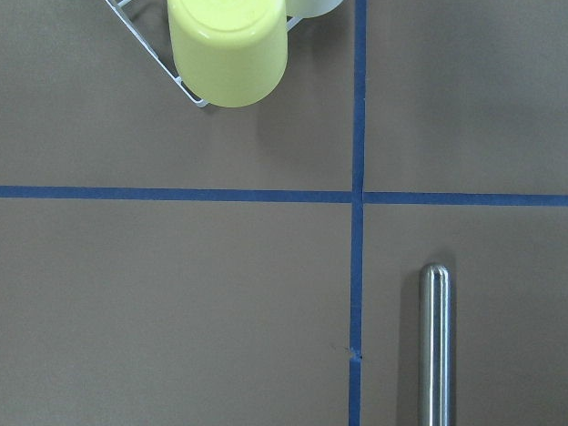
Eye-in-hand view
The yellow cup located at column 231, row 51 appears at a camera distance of 212 mm.
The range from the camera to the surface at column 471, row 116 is 362 mm.
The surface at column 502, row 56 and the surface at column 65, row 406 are 478 mm apart.
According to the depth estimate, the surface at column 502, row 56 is 363 mm from the camera.
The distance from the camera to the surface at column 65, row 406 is 359 mm.
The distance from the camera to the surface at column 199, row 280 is 360 mm.
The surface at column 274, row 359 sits 360 mm from the camera.
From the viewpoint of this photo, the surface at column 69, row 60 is 360 mm away.
